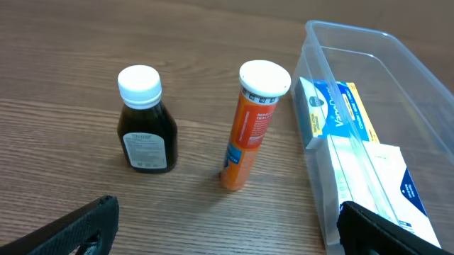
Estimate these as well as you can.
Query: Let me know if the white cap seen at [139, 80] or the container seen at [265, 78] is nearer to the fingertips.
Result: container
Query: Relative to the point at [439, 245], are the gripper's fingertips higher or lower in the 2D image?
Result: Higher
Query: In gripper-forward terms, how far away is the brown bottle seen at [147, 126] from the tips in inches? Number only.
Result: 3.8
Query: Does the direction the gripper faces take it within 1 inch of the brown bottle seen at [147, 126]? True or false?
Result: False
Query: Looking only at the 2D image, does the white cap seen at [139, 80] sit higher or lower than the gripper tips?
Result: Higher
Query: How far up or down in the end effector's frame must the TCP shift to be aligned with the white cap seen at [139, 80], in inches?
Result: 1.2 up
